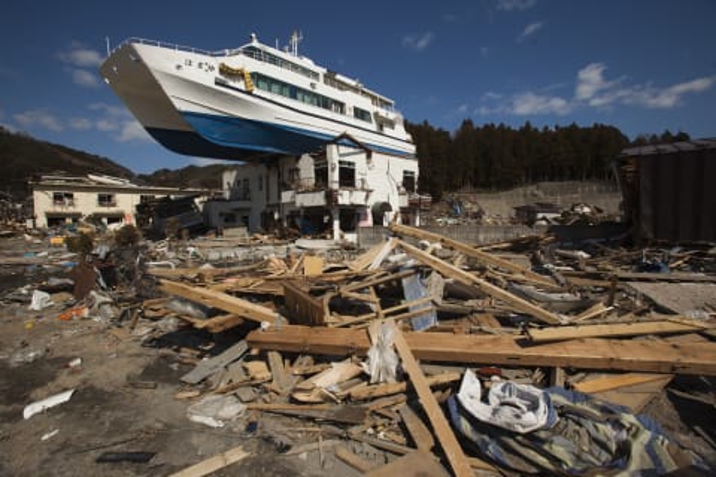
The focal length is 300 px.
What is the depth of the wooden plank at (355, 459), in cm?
283.2
